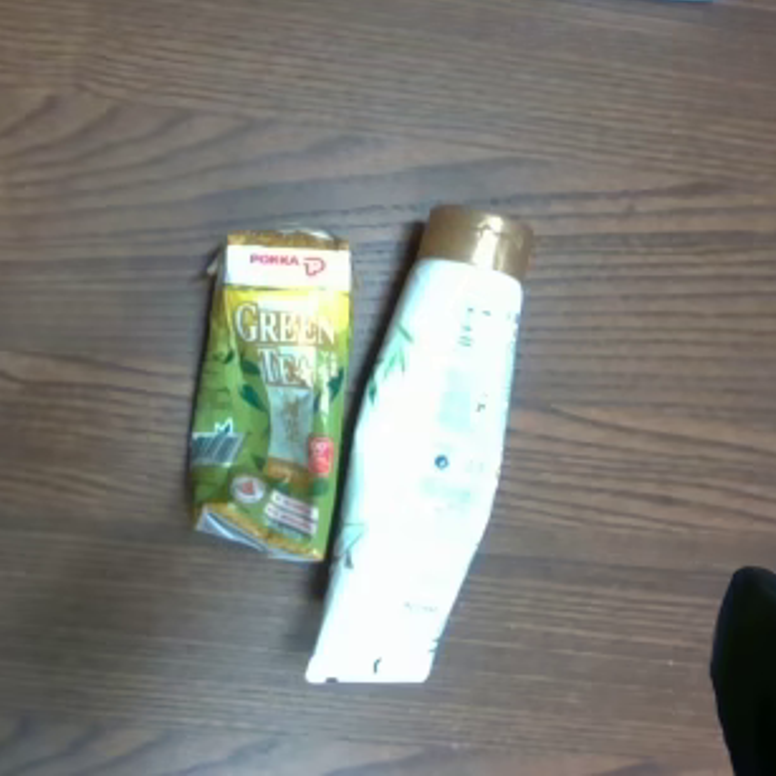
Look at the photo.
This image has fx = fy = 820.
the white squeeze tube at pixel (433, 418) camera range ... 35.1 cm.
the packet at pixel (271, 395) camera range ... 34.0 cm.
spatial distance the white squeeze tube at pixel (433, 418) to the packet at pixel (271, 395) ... 7.1 cm.
